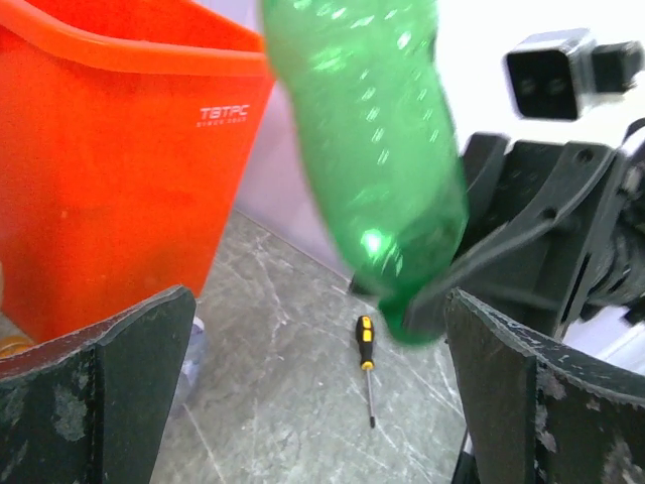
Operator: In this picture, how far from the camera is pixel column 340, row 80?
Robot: 150 millimetres
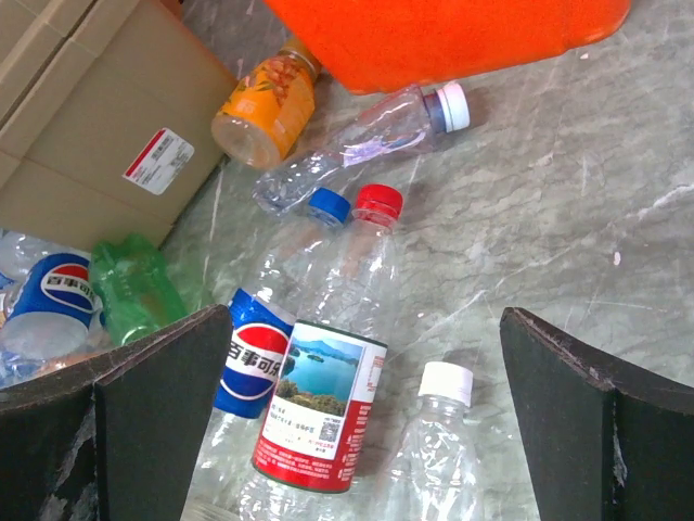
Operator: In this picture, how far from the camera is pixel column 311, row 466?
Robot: 267 millimetres
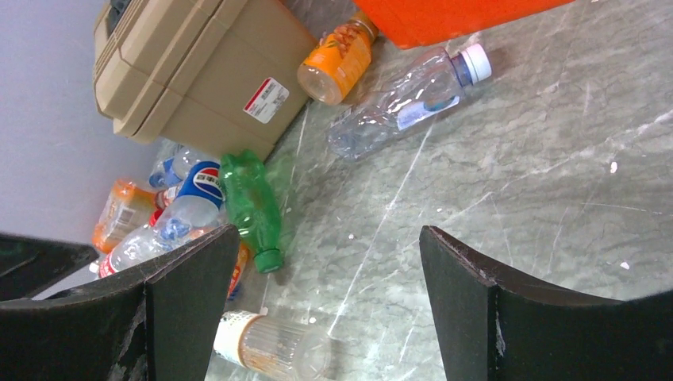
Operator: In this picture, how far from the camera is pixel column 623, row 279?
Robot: 215 millimetres
